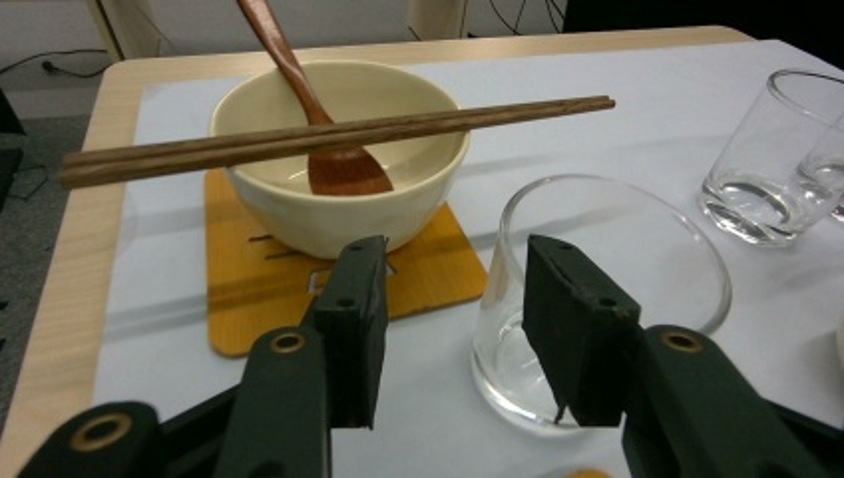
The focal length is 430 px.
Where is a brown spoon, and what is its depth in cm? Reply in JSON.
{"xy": [347, 174], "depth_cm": 22.8}
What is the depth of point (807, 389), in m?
0.206
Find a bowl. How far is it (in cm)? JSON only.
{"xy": [365, 90], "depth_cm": 25.2}
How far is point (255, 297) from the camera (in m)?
0.210
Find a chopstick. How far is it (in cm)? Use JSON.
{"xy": [92, 168], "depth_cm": 16.0}
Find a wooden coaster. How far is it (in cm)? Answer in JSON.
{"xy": [267, 279], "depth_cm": 21.8}
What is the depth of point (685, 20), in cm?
132.2
